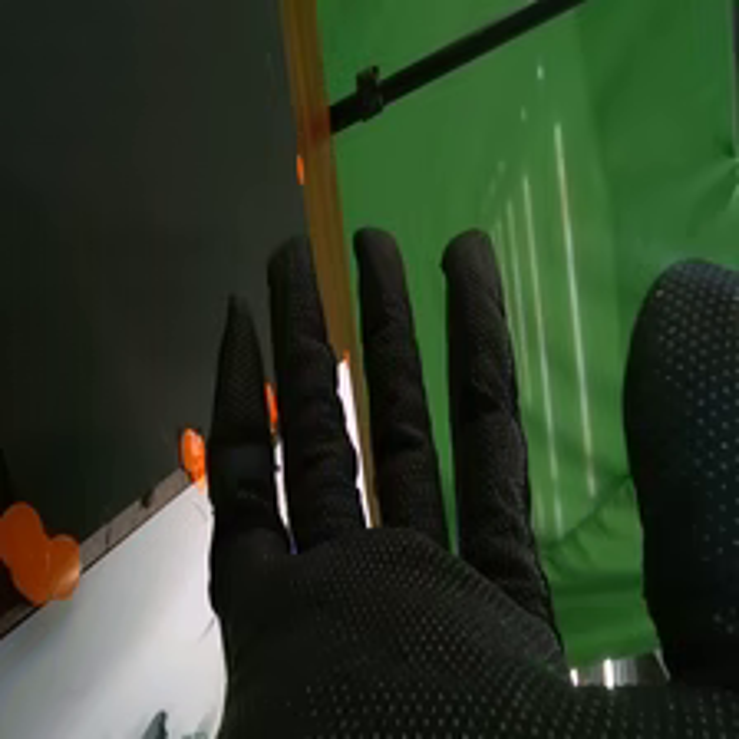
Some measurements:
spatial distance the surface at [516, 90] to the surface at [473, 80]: 15 cm
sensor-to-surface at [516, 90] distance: 127 cm
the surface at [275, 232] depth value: 32 cm
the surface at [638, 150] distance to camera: 119 cm
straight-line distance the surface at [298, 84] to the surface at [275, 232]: 15 cm
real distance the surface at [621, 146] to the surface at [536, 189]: 27 cm
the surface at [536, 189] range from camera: 127 cm
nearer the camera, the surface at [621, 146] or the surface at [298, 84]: The surface at [298, 84]
